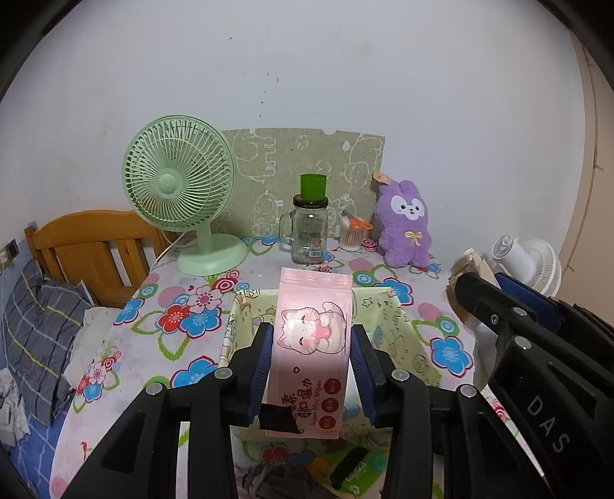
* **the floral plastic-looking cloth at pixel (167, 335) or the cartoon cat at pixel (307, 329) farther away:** floral plastic-looking cloth
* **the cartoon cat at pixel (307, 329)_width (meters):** 0.03
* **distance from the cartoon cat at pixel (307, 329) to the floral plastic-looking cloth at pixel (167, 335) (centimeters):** 32
